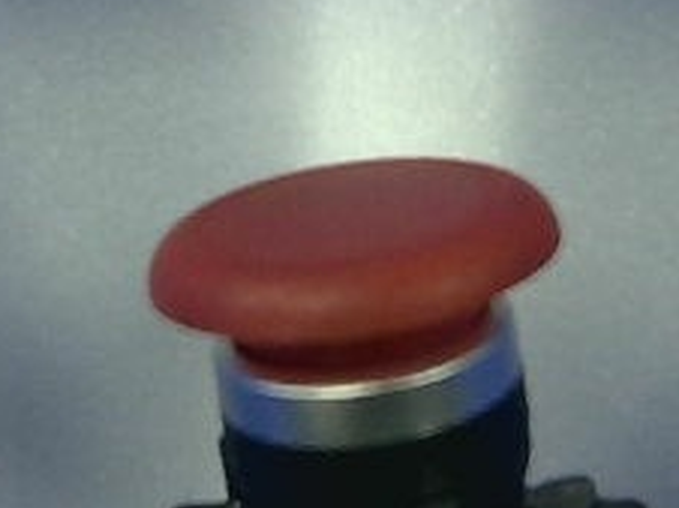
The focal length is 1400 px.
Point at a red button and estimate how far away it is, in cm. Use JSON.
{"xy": [341, 272], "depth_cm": 13.9}
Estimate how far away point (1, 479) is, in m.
0.189
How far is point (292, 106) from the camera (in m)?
0.181
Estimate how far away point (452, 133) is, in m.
0.183
